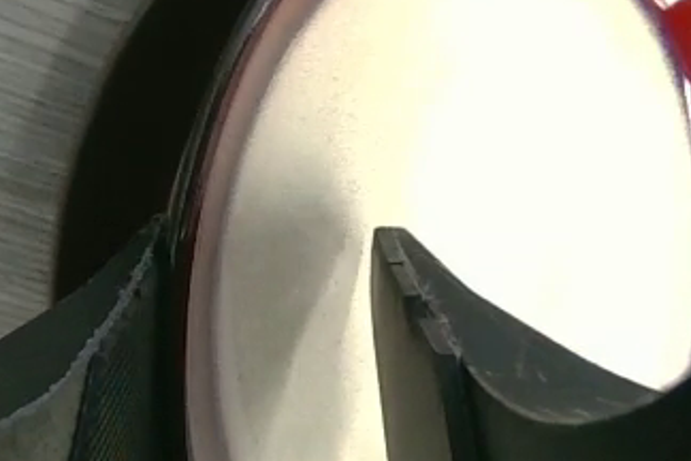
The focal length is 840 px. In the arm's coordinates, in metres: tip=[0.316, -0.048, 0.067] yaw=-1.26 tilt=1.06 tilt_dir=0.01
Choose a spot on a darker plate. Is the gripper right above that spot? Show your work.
Darker plate: at (139, 97)
Where the gripper would land: (250, 245)
Error right in the picture ~ -0.013 m
Error up in the picture ~ 0.032 m
Picture right, in the arm's axes = (cos(yaw), sin(yaw)) = (cos(-1.26), sin(-1.26)) = (0.306, -0.952)
Picture up, in the arm's axes = (-sin(yaw), cos(yaw)) = (0.952, 0.306)
Move = error right * picture right + error up * picture up = -0.013 * (0.306, -0.952) + 0.032 * (0.952, 0.306) = (0.026, 0.022) m
New position = tip + move = (0.316, -0.048) + (0.026, 0.022) = (0.342, -0.026) m
Distance to move = sqrt(0.026**2 + 0.022**2) = 0.034 m
Lined up (within 0.02 m)? 0.034 >= 0.02, so no
